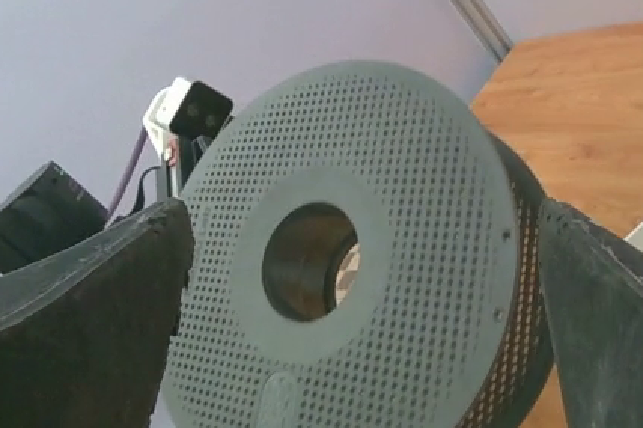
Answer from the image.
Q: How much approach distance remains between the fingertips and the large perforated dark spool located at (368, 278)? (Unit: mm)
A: roughly 47 millimeters
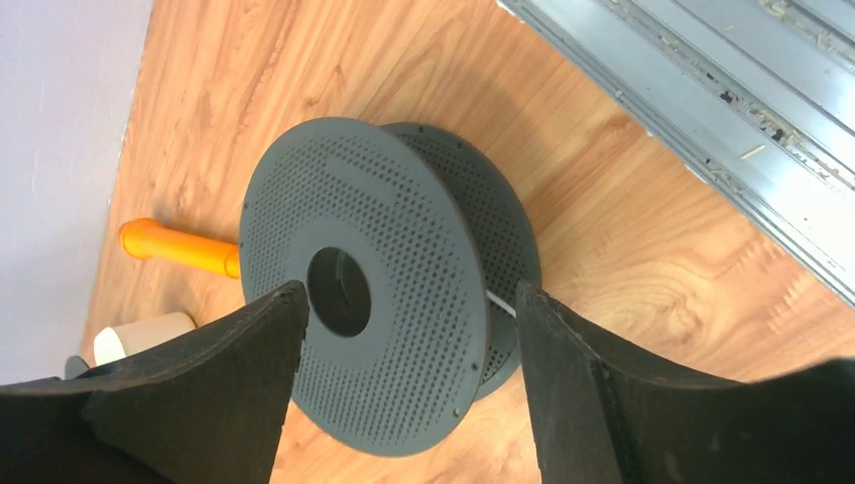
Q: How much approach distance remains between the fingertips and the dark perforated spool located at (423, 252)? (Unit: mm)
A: roughly 46 millimeters
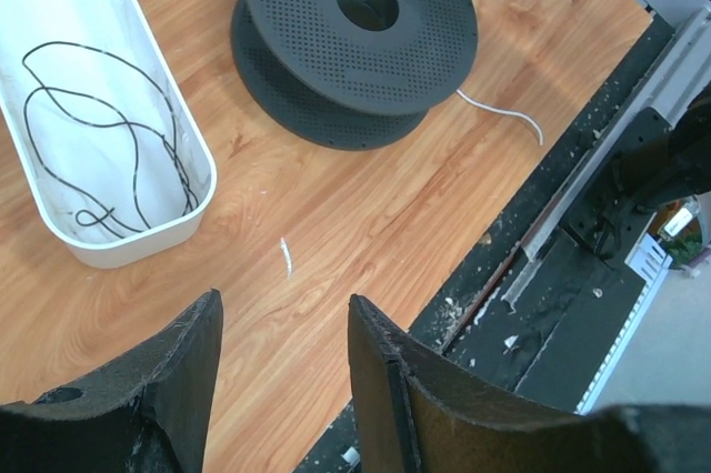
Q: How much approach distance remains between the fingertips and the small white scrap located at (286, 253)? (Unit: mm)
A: roughly 154 millimeters
